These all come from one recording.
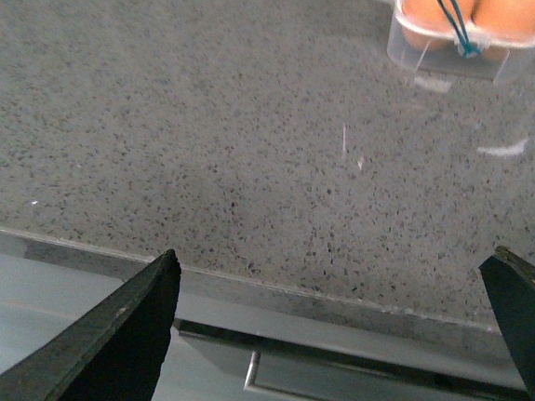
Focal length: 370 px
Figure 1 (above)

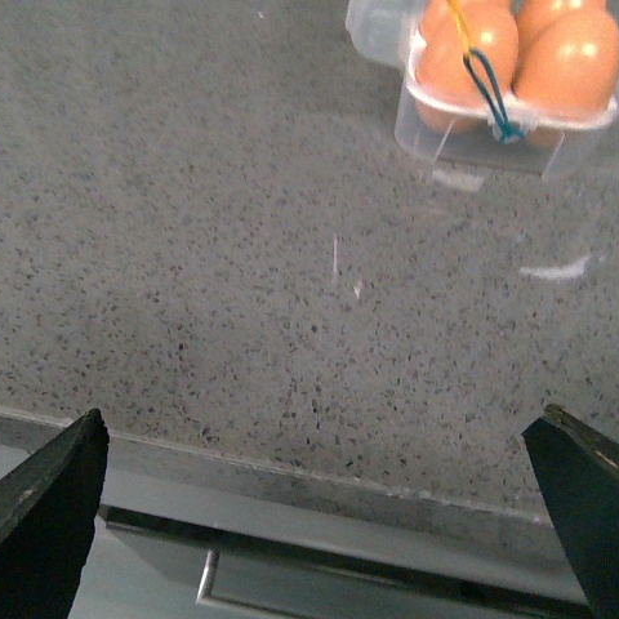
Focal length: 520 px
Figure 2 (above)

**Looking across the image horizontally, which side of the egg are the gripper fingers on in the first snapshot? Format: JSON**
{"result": "left"}

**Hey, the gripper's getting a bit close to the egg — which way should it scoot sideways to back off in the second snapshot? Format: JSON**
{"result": "left"}

